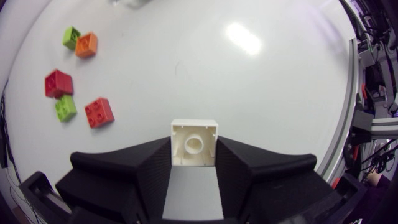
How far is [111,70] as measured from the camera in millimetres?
171

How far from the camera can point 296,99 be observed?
182 mm

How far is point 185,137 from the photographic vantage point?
10.0cm

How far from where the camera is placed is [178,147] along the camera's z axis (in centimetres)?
10.0

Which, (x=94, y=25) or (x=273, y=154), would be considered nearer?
(x=273, y=154)

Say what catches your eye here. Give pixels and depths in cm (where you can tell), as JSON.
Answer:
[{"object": "orange brick", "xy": [86, 44], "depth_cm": 15.4}, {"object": "green brick", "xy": [65, 107]}, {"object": "orange-red brick", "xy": [99, 112], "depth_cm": 14.3}, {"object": "red brick", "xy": [58, 83]}]

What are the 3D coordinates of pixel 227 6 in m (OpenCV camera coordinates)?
(0.058, -0.160, 0.194)

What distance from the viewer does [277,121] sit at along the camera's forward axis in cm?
17.7

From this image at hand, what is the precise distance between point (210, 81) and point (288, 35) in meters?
0.183

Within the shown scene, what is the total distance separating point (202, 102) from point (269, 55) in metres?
0.130

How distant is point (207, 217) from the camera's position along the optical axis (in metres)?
0.156

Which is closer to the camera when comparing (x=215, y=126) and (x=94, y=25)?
(x=215, y=126)

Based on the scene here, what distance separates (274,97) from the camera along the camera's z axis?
0.180m

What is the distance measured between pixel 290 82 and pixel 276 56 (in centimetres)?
4.7

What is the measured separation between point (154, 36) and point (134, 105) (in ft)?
0.329

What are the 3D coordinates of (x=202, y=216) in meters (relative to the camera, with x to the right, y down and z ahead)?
(0.014, 0.168, 0.156)

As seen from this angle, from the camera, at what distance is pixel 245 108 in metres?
0.175

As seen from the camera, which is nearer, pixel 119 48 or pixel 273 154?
pixel 273 154
